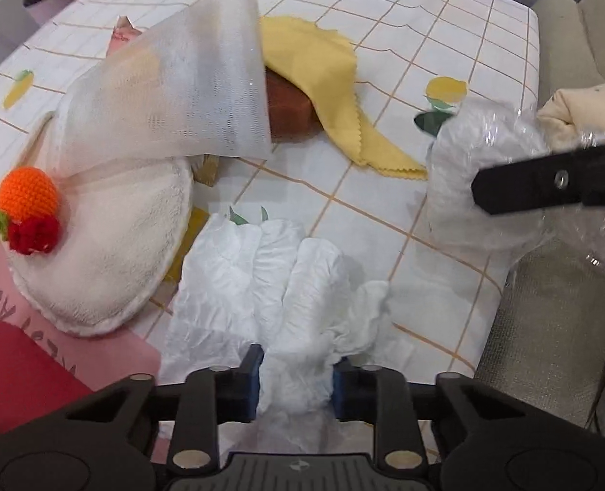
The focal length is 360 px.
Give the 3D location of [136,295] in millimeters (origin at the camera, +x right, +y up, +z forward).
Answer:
(-76, -22, 152)

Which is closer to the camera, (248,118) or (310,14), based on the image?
(248,118)

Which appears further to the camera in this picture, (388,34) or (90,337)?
(388,34)

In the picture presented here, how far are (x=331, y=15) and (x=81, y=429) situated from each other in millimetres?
304

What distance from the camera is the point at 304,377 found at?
12.2cm

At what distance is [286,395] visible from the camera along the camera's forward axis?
0.119 metres

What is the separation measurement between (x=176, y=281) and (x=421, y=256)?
0.114m

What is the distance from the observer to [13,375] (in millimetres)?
126

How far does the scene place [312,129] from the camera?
0.634 feet

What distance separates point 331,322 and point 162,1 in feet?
1.110

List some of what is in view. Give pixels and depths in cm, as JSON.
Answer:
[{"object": "worktop", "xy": [442, 66], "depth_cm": 22.2}, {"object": "crumpled white cloth", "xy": [268, 275], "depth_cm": 14.0}]

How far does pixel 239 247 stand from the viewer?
0.146 meters

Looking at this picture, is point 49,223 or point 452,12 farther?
point 452,12

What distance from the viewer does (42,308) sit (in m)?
0.144

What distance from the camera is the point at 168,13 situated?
0.262 m

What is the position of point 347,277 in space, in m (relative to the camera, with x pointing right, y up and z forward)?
(0.017, -0.012, 0.139)

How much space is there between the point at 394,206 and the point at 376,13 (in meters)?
0.192

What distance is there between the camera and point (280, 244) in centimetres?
14.6
